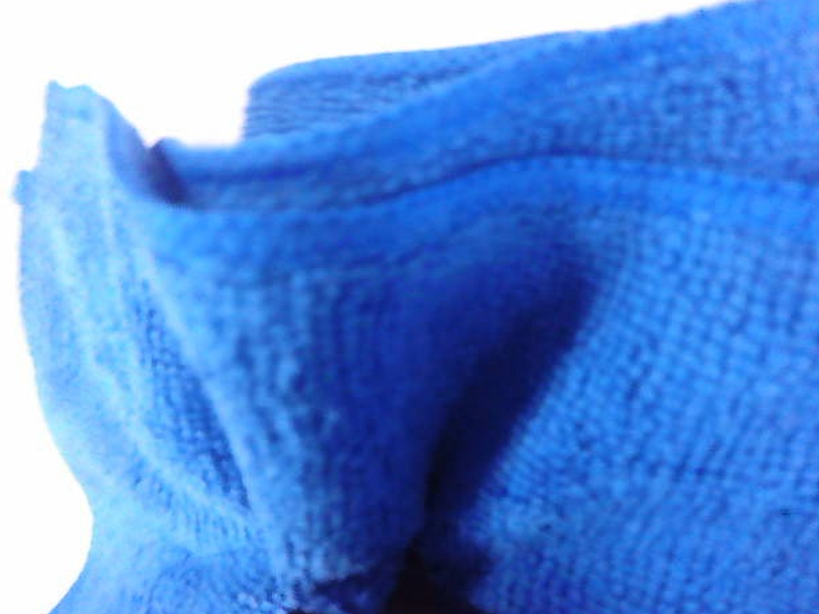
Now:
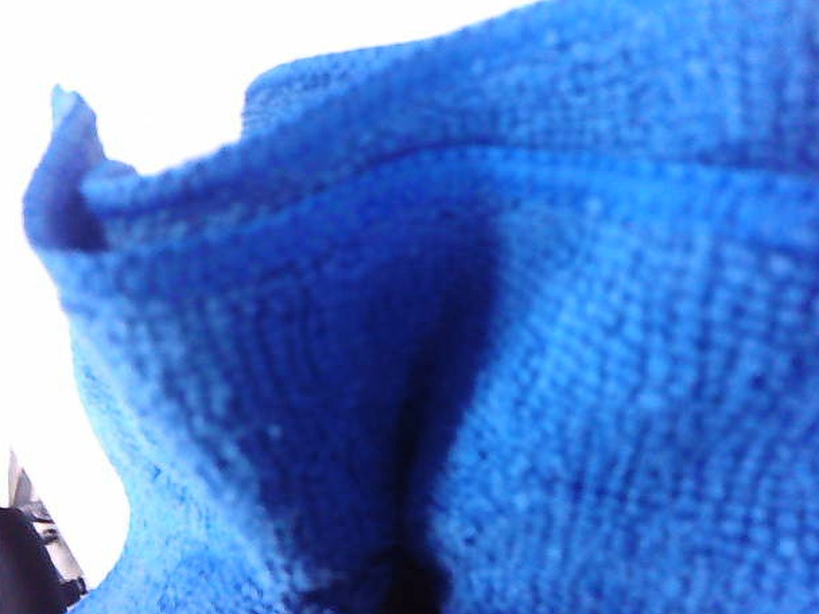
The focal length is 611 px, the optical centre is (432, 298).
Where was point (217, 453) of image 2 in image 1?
moved
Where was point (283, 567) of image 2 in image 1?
moved
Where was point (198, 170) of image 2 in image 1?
moved
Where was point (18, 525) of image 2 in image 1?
out of view
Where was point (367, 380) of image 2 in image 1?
moved
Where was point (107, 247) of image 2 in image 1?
moved
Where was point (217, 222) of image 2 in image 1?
moved
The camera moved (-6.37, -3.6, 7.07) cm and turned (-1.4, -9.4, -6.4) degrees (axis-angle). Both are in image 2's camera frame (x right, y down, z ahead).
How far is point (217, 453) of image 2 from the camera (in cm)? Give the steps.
Same point in image 1: it moved, so can't triangulate
Depth by eye ≈ 6.4 cm
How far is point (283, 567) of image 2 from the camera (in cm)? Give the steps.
Same point in image 1: it moved, so can't triangulate
Depth by eye ≈ 7.1 cm
